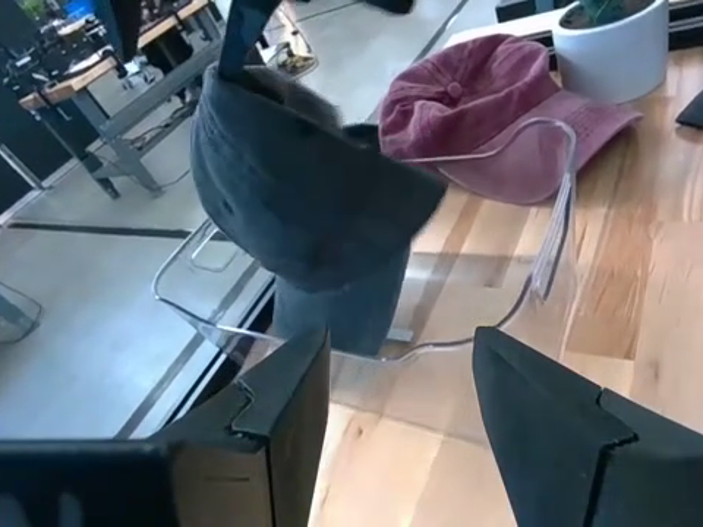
Out of the spot at column 486, row 267 and the dark grey hat at pixel column 300, row 182, which one is the farther away?
=> the spot at column 486, row 267
is the spot at column 151, row 350 nearer to camera compared to the spot at column 423, row 372
=> no
Check the photo: how much farther is the spot at column 2, row 142 than the spot at column 574, row 217 (centimetres)?
=> 343.0 cm
Need the farther of the spot at column 311, row 451 and the spot at column 78, row 227 from the camera.
=> the spot at column 78, row 227
Find the distance between the dark grey hat at pixel column 300, row 182 and the spot at column 486, row 267. (Unit: centimetres)
=> 18.5 cm
The spot at column 2, row 142 and the spot at column 78, row 227: distance (centimetres)?
=> 115.8 cm
Give me the direct distance from the spot at column 574, row 217 to the spot at column 423, row 372. (Unit: centimetres)
=> 16.8 cm
